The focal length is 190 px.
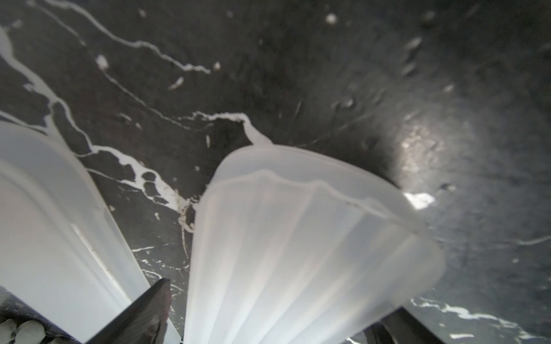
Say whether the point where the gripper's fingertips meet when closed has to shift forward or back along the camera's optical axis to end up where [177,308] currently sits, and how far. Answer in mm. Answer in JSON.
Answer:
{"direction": "forward", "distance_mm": 50}

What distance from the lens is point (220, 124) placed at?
0.203 ft

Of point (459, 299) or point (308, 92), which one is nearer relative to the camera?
point (308, 92)

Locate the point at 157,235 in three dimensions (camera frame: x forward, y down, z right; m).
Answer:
(0.099, 0.029, -0.056)

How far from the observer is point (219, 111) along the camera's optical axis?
2.34 inches

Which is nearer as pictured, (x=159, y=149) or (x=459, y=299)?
(x=159, y=149)

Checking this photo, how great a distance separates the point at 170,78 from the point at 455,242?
0.372ft

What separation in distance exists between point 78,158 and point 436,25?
12.2cm

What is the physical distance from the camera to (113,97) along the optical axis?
6.2cm

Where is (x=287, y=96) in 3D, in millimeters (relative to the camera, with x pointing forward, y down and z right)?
(54, -20, 6)

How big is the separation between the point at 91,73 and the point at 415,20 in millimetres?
88

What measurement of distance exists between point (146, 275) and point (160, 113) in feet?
0.36

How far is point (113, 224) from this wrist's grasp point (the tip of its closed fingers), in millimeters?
83

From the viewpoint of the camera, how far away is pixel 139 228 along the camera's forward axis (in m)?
0.10

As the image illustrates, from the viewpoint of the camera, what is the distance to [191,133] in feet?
0.21

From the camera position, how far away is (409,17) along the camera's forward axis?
0.138 ft

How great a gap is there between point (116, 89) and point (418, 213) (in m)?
0.11

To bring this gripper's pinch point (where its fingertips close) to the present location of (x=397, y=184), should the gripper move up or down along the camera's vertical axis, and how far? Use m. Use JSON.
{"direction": "up", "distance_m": 0.047}

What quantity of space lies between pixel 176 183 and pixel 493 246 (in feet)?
0.40

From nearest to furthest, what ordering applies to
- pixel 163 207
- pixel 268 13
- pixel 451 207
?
pixel 268 13, pixel 451 207, pixel 163 207

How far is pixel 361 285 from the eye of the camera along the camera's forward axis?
0.09 meters

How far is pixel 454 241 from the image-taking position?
0.07 metres

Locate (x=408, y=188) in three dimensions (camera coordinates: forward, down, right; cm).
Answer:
(6.4, 0.5, 4.7)

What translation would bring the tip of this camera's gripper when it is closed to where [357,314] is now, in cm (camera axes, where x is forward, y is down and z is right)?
(-0.5, 1.1, 4.2)

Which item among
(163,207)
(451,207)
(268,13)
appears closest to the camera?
(268,13)

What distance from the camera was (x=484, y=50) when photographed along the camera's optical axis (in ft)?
0.14
